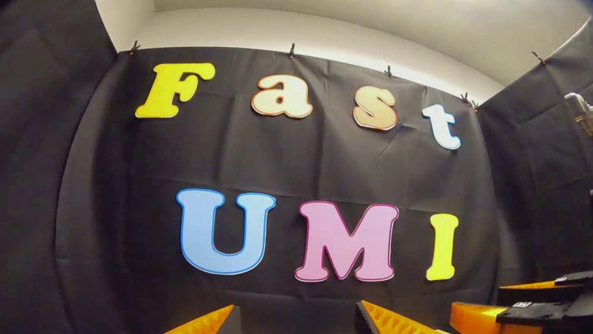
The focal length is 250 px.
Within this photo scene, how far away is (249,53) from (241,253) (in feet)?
2.868

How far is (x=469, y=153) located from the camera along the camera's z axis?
0.904 meters

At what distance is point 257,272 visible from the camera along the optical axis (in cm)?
71.6

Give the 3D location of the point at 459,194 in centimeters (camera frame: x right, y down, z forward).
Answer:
(65.5, 10.1, 84.3)

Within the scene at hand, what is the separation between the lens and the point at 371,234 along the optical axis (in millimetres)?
779

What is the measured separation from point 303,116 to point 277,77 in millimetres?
212

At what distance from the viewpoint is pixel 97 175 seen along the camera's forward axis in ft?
2.332

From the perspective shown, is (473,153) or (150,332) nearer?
(150,332)

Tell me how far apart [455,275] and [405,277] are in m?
0.240

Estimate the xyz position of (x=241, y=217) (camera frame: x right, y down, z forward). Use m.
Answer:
(-0.176, 0.176, 0.757)

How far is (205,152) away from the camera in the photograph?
0.803 m

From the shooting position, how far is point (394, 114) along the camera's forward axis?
36.19 inches

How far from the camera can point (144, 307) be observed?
63.7cm

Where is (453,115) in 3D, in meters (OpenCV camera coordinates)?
(0.701, -0.289, 0.949)

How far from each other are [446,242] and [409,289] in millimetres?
244

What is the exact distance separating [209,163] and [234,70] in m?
0.433

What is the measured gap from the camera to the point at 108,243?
667 mm

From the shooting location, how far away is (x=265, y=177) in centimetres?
80.0

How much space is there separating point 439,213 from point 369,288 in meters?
0.409
